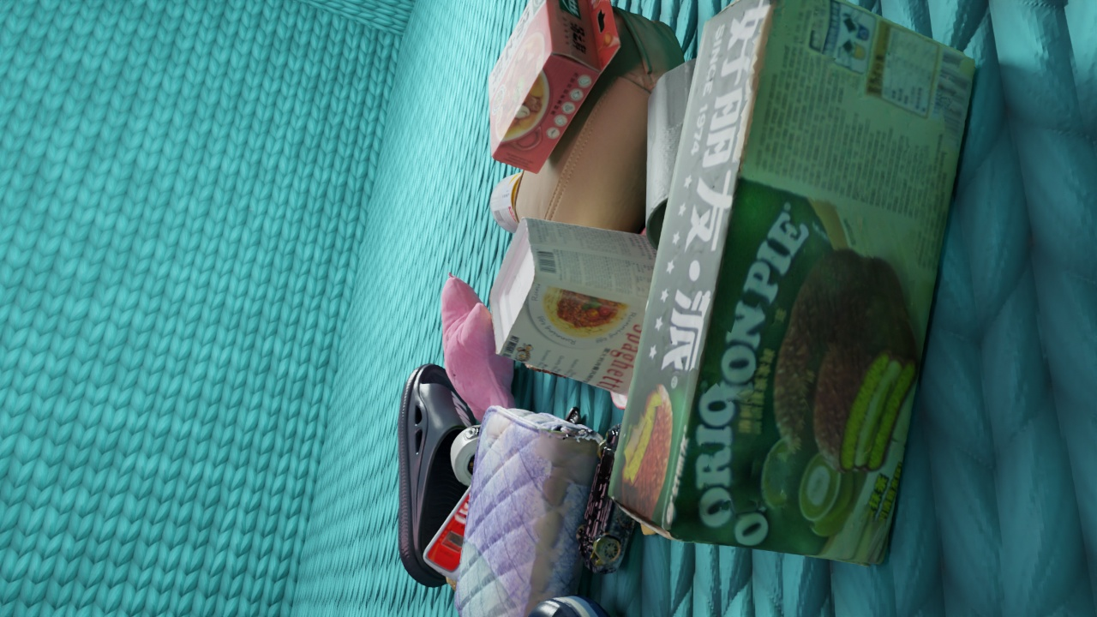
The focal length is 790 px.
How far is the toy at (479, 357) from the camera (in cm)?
87.5
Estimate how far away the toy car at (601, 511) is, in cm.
56.1
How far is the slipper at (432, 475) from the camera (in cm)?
90.1
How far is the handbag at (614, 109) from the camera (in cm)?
64.3
